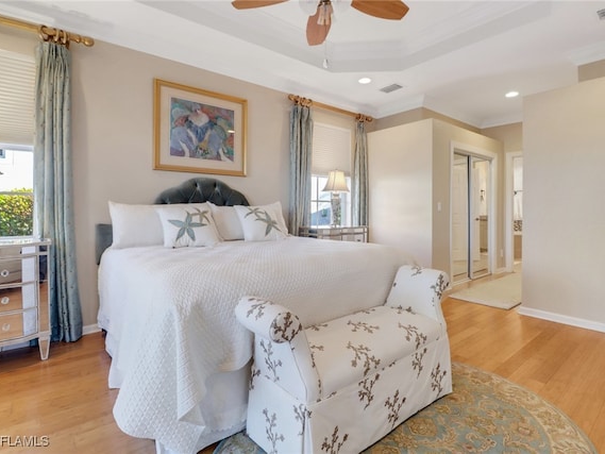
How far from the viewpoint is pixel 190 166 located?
3.38m

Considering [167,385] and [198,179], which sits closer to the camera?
[167,385]

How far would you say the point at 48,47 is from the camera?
8.52ft

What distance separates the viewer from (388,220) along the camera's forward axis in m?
4.63

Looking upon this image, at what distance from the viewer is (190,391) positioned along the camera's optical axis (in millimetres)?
1273

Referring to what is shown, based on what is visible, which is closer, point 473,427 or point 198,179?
point 473,427

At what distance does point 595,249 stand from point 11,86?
518cm

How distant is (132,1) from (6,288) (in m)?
2.30

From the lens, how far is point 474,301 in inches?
146

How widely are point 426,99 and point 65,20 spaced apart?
4.15 metres

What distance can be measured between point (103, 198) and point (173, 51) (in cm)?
160

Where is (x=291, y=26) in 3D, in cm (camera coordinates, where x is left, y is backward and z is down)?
(10, -315, -200)

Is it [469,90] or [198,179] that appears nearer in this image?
[198,179]

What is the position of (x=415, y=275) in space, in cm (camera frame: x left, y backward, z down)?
(-73, -200, 32)

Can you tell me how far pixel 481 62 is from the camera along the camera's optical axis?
11.0 ft

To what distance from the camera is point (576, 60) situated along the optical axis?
127 inches

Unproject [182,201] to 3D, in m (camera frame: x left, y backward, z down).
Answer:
(1.20, -3.21, -0.25)

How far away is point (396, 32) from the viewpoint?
3.24 m

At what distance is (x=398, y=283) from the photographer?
2079 millimetres

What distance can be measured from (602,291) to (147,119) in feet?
15.0

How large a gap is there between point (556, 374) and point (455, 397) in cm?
84

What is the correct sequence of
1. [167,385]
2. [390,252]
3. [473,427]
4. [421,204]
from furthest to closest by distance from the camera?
[421,204] > [390,252] > [473,427] > [167,385]

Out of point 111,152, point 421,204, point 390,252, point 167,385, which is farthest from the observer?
point 421,204
